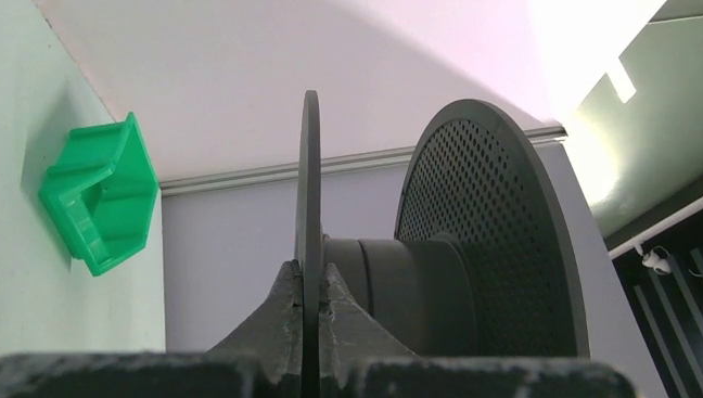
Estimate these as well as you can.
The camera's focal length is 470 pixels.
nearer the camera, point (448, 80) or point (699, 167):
point (448, 80)
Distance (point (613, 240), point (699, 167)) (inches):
24.3
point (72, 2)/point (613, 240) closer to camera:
point (72, 2)
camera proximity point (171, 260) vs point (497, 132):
point (497, 132)
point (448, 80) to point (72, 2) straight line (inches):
24.3
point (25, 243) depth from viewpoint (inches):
17.3
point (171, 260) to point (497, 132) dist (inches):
36.2
